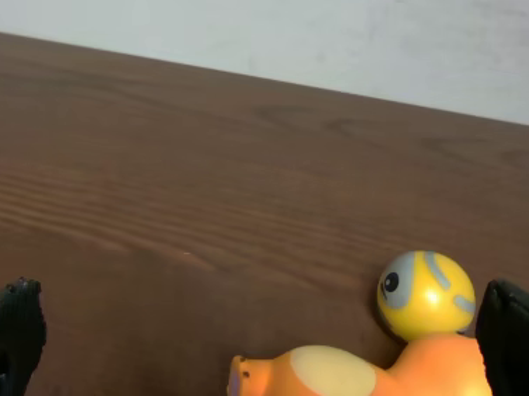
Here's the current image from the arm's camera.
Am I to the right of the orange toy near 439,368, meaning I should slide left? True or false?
False
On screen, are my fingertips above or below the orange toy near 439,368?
Above
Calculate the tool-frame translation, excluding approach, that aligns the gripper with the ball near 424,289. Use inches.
Right 3.9 inches, then down 4.7 inches
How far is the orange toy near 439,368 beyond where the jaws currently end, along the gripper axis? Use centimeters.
About 7.4 centimeters
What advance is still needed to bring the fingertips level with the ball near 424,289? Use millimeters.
About 130 millimeters
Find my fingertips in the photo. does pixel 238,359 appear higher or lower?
Lower
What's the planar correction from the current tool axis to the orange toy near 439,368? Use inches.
Right 3.5 inches, then down 4.6 inches
